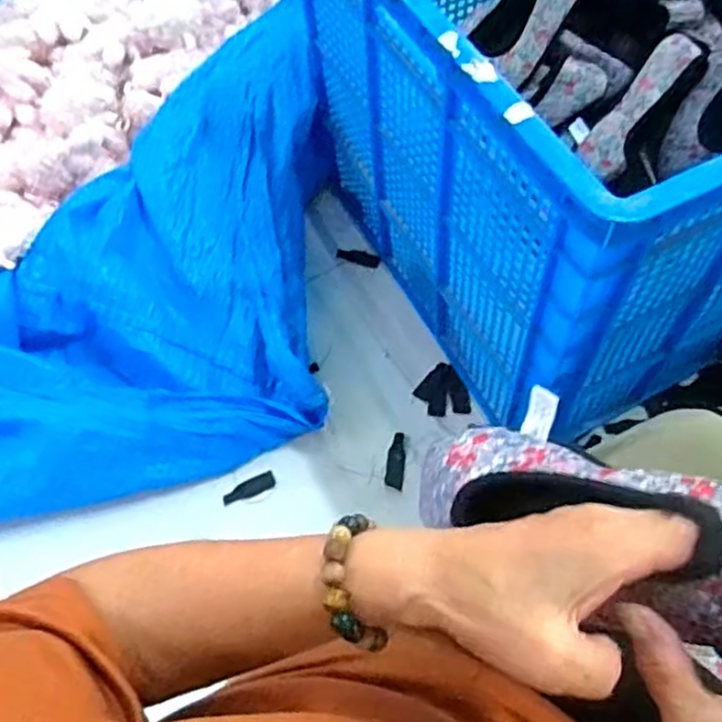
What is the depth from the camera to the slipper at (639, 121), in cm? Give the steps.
Edge pixels: (706, 51), (602, 181)
Real span parallel to the image plane ≈ 23.5 cm
Span in the image = √((706 − 602)² + (181 − 51)²) = 166 px
Focal length ≈ 720 px
Distance from the camera = focal length × real span ÷ span in the image = 720 × 23.5 ÷ 166 = 101.9 cm
